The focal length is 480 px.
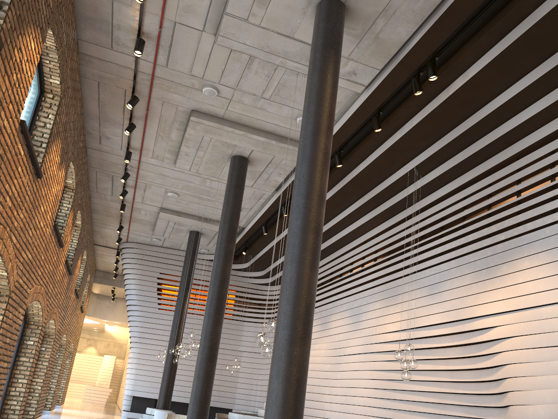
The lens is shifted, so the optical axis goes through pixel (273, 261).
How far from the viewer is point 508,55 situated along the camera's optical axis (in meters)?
6.04

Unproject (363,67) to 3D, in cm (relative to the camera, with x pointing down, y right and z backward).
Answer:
(-279, 130, -691)

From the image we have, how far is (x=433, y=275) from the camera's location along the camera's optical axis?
8.50 metres

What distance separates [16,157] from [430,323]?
6691 millimetres

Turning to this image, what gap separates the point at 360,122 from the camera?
8.12m

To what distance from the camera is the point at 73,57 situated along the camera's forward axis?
24.1 ft

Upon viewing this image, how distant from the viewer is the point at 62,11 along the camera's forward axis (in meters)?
6.09

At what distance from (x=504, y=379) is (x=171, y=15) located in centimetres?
681

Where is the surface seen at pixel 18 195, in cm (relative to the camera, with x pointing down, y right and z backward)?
(-81, -315, -593)

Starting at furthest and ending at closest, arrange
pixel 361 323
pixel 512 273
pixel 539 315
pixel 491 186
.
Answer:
1. pixel 361 323
2. pixel 491 186
3. pixel 512 273
4. pixel 539 315

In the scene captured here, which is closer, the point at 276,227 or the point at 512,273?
the point at 512,273

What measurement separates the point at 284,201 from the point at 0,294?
22.1 feet

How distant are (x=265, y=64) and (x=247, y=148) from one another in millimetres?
2382

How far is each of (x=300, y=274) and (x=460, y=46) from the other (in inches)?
159

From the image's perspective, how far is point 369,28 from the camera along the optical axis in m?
6.21

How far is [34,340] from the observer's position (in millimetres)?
10008

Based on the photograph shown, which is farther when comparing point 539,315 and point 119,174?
point 119,174

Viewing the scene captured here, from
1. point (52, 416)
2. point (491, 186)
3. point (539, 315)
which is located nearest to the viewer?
point (539, 315)

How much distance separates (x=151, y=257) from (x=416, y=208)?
1066 centimetres

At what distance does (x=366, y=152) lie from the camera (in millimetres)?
9022

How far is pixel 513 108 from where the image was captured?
671 cm

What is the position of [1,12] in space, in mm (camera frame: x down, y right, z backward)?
(-2181, -2383, -4217)

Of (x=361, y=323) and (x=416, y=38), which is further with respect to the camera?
(x=361, y=323)
